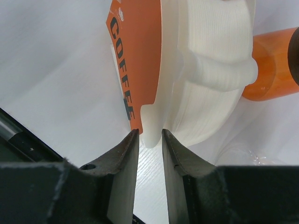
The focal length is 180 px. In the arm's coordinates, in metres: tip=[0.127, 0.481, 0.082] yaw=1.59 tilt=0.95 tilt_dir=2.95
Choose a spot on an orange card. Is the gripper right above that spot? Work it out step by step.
Orange card: pixel (138, 52)
Spot straight below the gripper: (145, 132)
Error right in the image ~ -0.011 m
Error up in the image ~ 0.063 m
Image right, in the arm's axes = (cos(yaw), sin(yaw)) = (cos(1.59), sin(1.59)) = (-0.019, 1.000)
Image up, in the arm's axes = (-sin(yaw), cos(yaw)) = (-1.000, -0.019)
Move = error right * image right + error up * image up = -0.011 * (-0.019, 1.000) + 0.063 * (-1.000, -0.019) = (-0.063, -0.012) m
New position = tip + move = (0.127, 0.481) + (-0.063, -0.012) = (0.064, 0.469) m
Length of the move = sqrt((-0.063)**2 + (-0.012)**2) = 0.064 m
Lined up (within 0.02 m)? 0.064 >= 0.02, so no
